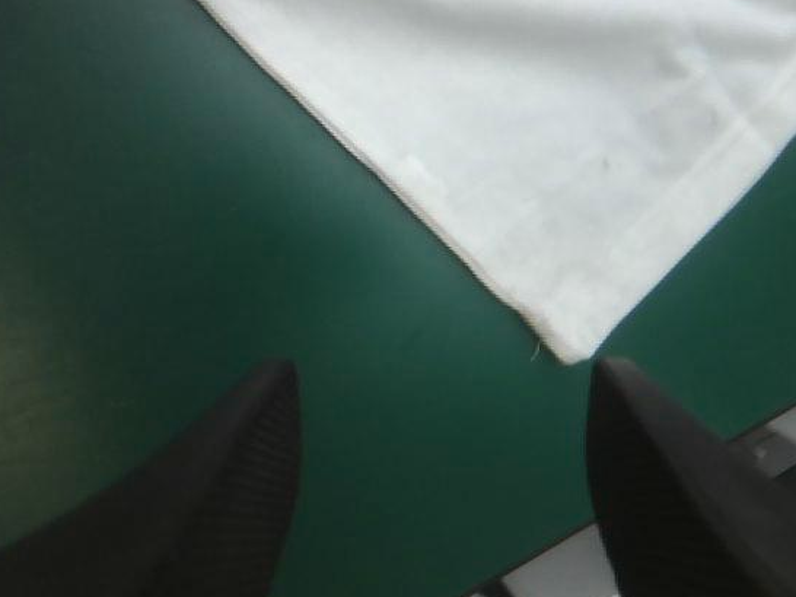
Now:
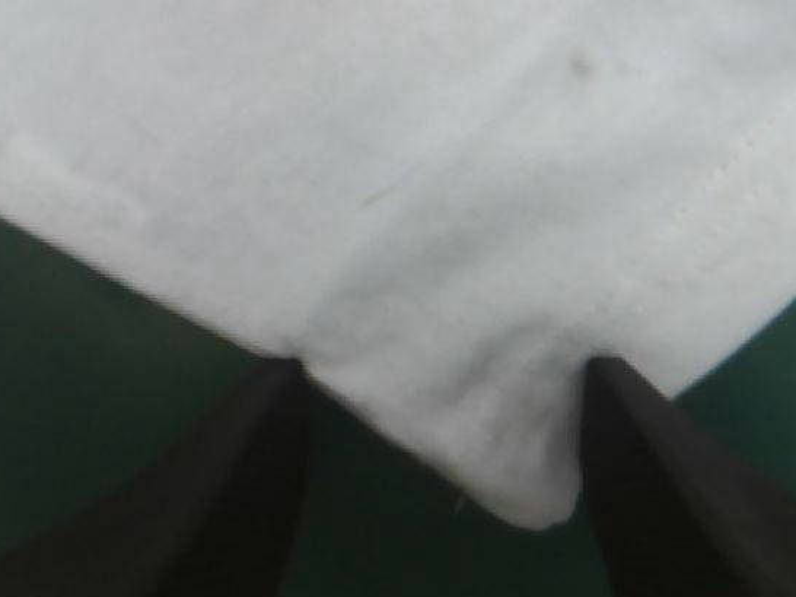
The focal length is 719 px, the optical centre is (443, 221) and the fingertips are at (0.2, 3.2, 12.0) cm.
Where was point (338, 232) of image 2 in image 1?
[512, 211]
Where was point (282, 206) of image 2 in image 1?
[494, 196]
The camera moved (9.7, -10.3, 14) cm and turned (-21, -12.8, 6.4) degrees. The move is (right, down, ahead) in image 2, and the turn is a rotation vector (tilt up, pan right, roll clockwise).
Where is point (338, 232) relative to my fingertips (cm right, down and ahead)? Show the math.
In image 1: (512, 211)
Lens distortion: small
With the camera's turn undone = (512, 211) rotated by (21, 12.8, -6.4) degrees = (677, -94)
Parallax in x = 677 - 338 = 339 px
Pixels from centre = 677 - 443 = 234 px
Depth = (focal length * move right - pixels from centre * move ahead) / parallax = (719 * 9.7 - 234 * 14) / 339 = (6974.3 - 3276) / 339 = 3698.3 / 339 = 10.9 cm
Right of the camera = (x - centre x) * depth / focal length = (338 - 443) * 10.9 / 719 = -1.6 cm
Down from the camera = (y - centre y) * depth / focal length = (232 - 221) * 10.9 / 719 = 0.2 cm
From the fingertips = (right, down, depth) - fingertips = (-1.6, 0.2, 10.9) - (0.2, 3.2, 12.0) = (-1.8, -3.0, -1.1) cm
Between the fingers? no
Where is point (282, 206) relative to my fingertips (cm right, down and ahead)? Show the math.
In image 1: (494, 196)
Lens distortion: small
With the camera's turn undone = (494, 196) rotated by (21, 12.8, -6.4) degrees = (655, -109)
Parallax in x = 655 - 282 = 373 px
Pixels from centre = 655 - 443 = 212 px
Depth = (focal length * move right - pixels from centre * move ahead) / parallax = (719 * 9.7 - 212 * 14) / 373 = (6974.3 - 2968) / 373 = 4006.3 / 373 = 10.7 cm
Right of the camera = (x - centre x) * depth / focal length = (282 - 443) * 10.7 / 719 = -2.4 cm
Down from the camera = (y - centre y) * depth / focal length = (206 - 221) * 10.7 / 719 = -0.2 cm
From the fingertips = (right, down, depth) - fingertips = (-2.4, -0.2, 10.7) - (0.2, 3.2, 12.0) = (-2.6, -3.4, -1.3) cm
Between the fingers? no
